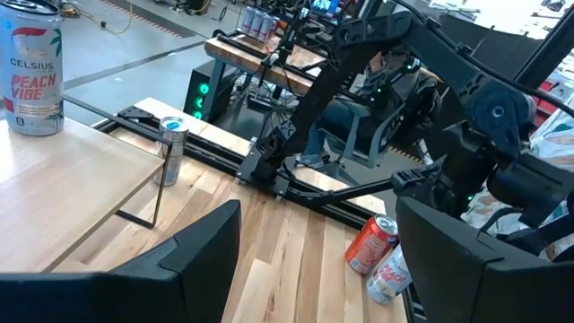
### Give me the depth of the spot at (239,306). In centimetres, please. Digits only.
45.4

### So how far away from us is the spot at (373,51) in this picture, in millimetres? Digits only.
496

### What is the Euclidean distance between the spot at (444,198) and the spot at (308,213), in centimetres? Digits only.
34.7

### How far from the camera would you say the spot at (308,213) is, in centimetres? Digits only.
70.4

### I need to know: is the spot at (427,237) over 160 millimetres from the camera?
nope

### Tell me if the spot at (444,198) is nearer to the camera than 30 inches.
yep

